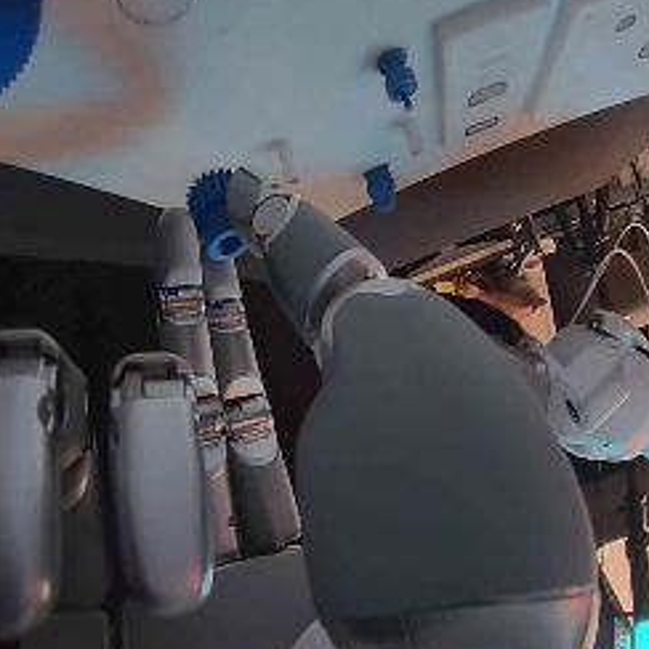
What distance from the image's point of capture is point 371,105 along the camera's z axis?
0.18 metres

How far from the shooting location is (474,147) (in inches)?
9.98

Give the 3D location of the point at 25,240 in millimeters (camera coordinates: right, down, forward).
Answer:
(-184, -44, 173)

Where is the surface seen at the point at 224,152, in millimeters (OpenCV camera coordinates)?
(-50, -71, 172)

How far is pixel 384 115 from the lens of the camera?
190 millimetres

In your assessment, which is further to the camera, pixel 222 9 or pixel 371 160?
pixel 371 160

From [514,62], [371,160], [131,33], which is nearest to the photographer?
[131,33]

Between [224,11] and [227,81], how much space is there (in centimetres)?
3.1

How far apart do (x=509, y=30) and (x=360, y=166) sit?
0.13m

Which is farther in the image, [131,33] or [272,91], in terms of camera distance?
[272,91]

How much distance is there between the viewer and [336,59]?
0.14 m

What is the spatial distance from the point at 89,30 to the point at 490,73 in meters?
0.18

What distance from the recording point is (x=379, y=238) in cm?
46.2

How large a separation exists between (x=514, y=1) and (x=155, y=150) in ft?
0.55

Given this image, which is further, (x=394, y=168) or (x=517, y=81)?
(x=394, y=168)

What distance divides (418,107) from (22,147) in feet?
0.64

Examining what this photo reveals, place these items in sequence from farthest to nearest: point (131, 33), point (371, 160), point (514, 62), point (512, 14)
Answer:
point (371, 160) → point (514, 62) → point (512, 14) → point (131, 33)

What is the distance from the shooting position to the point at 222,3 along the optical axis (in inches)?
3.71

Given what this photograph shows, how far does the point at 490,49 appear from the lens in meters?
0.14

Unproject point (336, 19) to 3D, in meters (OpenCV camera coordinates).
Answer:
(0.005, -0.090, 0.116)

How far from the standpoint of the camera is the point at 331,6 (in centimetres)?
10.9

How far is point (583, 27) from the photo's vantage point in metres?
0.13

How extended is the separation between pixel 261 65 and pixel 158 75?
0.131ft
